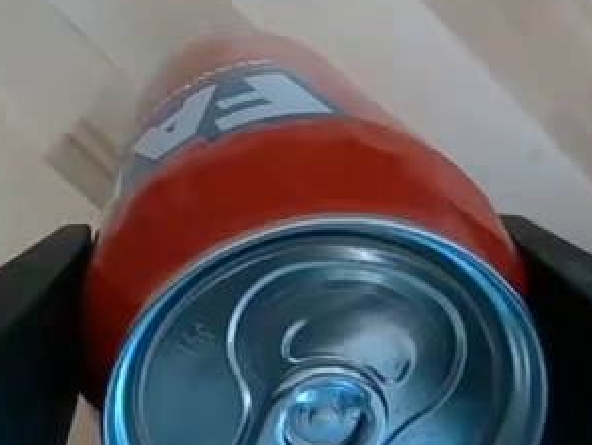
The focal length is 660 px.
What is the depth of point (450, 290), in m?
0.07
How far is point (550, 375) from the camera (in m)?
0.08
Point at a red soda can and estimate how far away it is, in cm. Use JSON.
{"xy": [313, 345], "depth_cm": 7.4}
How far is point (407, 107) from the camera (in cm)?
22.3
